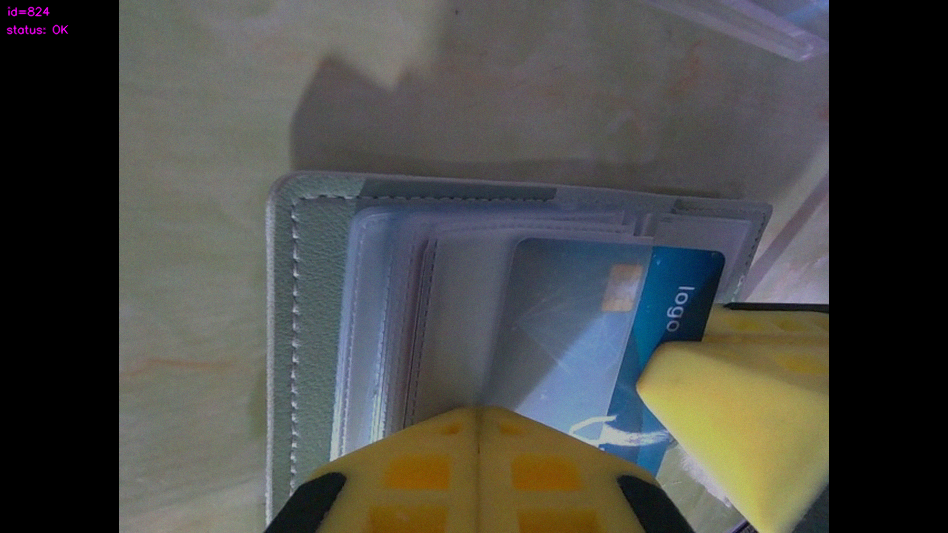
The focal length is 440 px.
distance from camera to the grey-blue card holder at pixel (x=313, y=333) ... 7.1 centimetres.
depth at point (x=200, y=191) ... 6.1 centimetres.
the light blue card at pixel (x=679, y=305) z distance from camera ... 10.2 centimetres.
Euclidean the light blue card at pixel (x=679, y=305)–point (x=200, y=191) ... 9.8 centimetres.
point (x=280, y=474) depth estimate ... 8.1 centimetres.
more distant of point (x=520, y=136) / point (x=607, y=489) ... Point (x=520, y=136).
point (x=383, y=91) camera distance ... 6.9 centimetres.
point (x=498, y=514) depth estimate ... 5.5 centimetres.
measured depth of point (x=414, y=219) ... 7.1 centimetres.
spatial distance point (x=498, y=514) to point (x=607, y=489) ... 1.6 centimetres.
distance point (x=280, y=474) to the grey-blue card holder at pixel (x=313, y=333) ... 3.1 centimetres.
